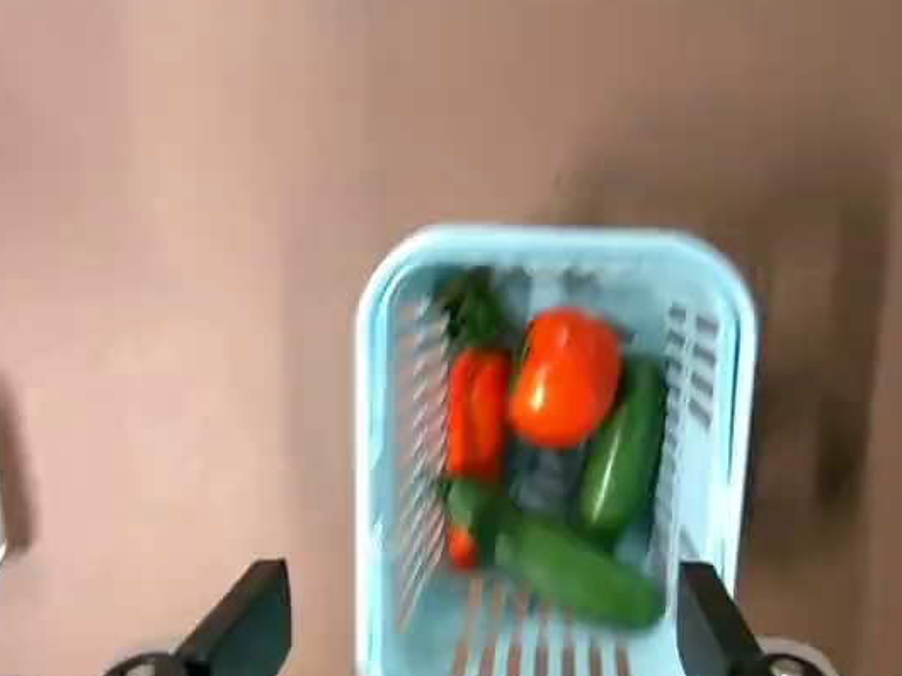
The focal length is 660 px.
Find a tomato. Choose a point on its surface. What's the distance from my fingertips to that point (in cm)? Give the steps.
Where the fingertips would meet: pixel (488, 567), depth ~ 15.6 cm
Tomato: pixel (567, 377), depth ~ 40.6 cm
Ahead = object depth - fingertip depth = 40.6 - 15.6 = 25.0 cm
Right of the fingertips ~ 3.5 cm
Down from the fingertips ~ -3.0 cm
Straight-line distance = sqrt(ahead**2 + right**2 + down**2) = sqrt(25.0**2 + 3.5**2 + (-3.0)**2) = 25.4 cm
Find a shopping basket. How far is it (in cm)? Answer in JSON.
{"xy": [382, 486], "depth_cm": 35.2}
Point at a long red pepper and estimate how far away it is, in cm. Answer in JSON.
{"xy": [473, 411], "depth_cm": 45.0}
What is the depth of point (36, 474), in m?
0.52
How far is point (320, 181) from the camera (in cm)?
47.4
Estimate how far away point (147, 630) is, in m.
0.53
